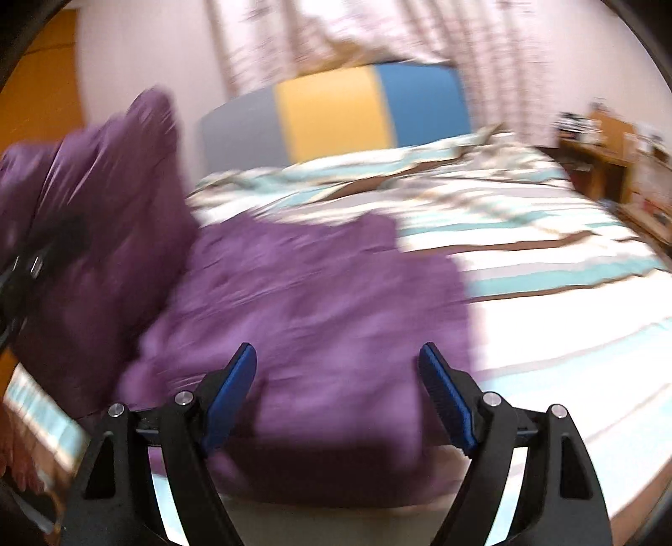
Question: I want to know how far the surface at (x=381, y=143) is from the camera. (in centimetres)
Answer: 87.3

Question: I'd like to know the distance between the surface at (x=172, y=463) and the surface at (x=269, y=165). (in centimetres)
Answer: 101.4

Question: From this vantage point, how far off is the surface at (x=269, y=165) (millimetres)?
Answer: 904

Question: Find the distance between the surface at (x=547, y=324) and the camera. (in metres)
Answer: 0.175

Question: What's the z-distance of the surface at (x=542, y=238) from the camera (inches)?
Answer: 10.3

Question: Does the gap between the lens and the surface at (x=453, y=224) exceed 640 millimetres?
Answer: No.

